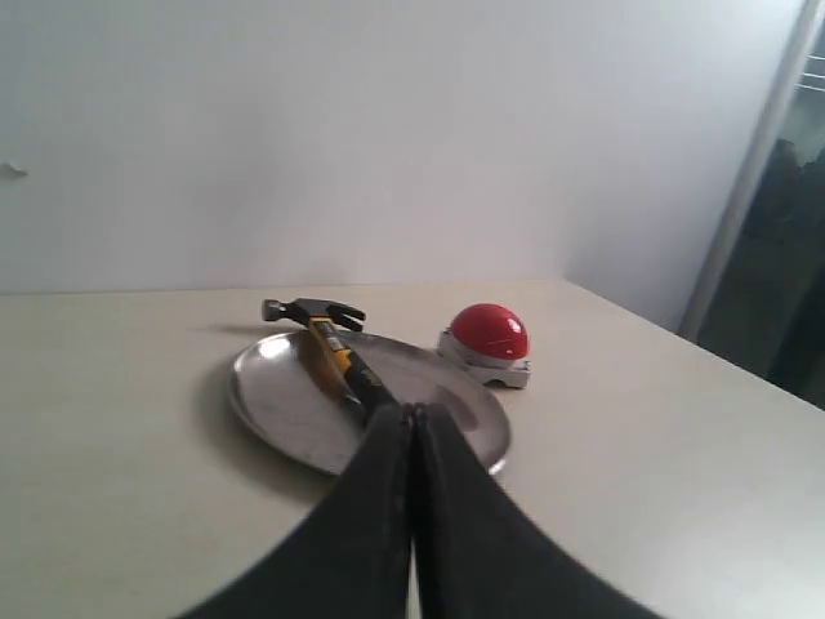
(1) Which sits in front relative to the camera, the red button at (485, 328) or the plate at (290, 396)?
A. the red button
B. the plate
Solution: B
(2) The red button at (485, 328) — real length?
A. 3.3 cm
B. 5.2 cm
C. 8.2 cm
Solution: C
